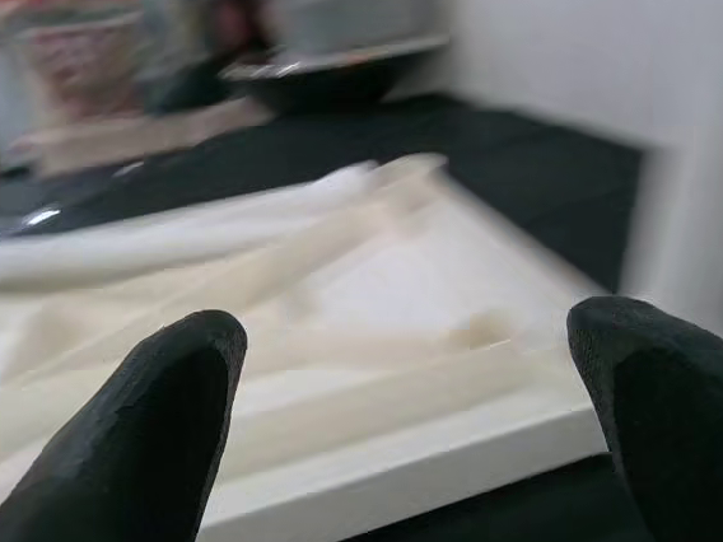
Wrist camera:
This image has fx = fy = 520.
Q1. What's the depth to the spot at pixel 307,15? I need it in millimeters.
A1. 849 mm

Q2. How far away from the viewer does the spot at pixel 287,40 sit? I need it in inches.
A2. 34 in

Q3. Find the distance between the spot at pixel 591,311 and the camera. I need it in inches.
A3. 4 in

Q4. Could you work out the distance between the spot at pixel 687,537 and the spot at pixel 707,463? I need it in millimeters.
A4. 12 mm

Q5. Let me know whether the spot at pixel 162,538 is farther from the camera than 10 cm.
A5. no

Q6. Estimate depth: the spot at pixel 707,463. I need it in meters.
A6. 0.06 m

